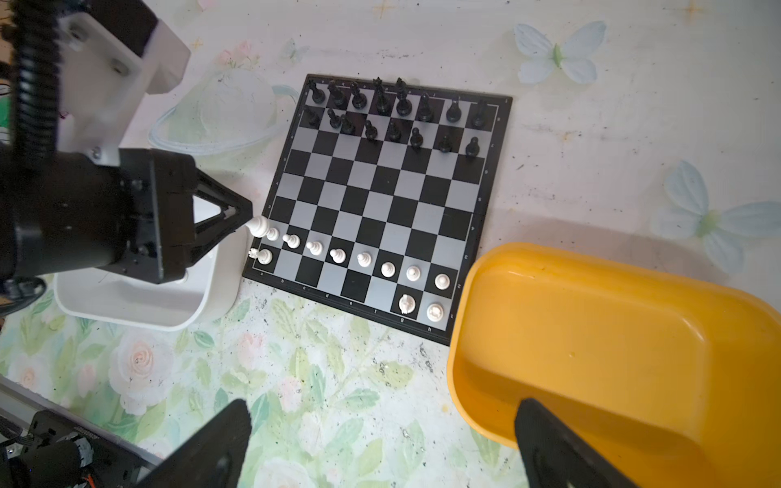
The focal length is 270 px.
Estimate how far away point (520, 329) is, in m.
0.297
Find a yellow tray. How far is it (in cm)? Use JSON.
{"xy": [644, 353], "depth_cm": 27.2}
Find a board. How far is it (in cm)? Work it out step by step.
Position in the image: (391, 200)
Opposite edges: (345, 310), (413, 85)
Size in the image = √((413 - 345)² + (310 - 85)²) = 235 px
Actual size ≈ 28.4 cm
Depth = focal length × actual size / size in the image = 270 × 28.4 / 235 = 32.6 cm
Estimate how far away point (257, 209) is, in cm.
39.6
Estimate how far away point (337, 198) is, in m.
0.353
